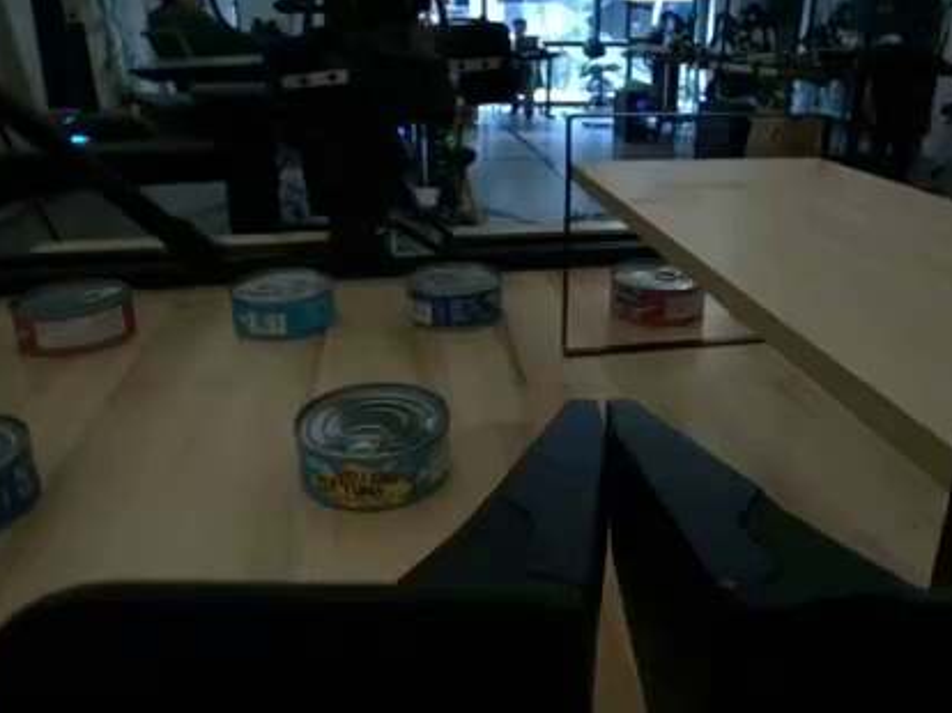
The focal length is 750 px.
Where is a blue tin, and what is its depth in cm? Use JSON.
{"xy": [451, 288], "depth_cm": 61.6}
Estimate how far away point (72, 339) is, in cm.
55.5
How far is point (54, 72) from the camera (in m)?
2.84
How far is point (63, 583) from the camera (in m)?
0.33
